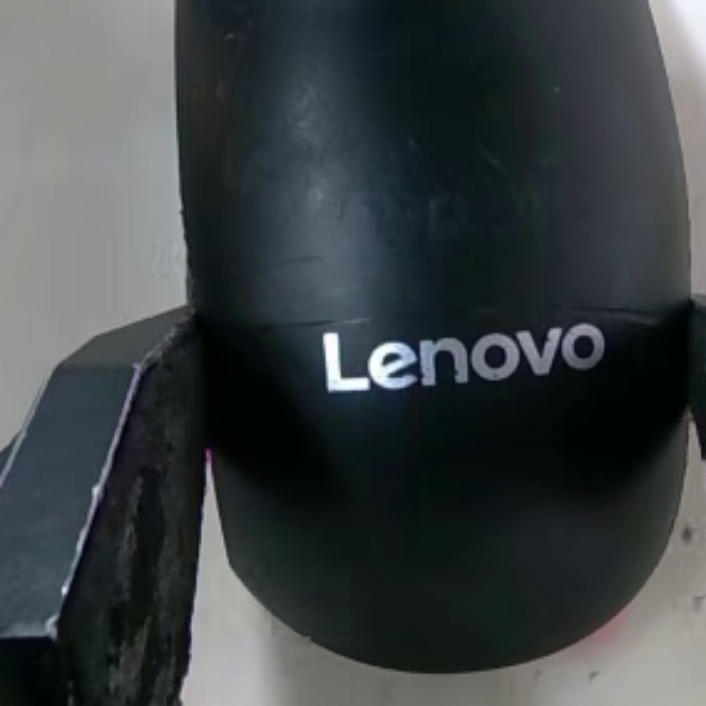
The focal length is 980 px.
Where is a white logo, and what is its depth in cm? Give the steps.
Pixel: (495, 354)
Opposite edges: (326, 363), (602, 352)
Size in the image = √((602 - 326)² + (363 - 352)²) = 276 px
Physical size ≈ 2.5 cm
Distance from the camera = focal length × physical size / size in the image = 980 × 2.5 / 276 = 8.9 cm
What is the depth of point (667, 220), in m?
0.101
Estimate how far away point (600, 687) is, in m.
0.109
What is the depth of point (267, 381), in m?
0.091
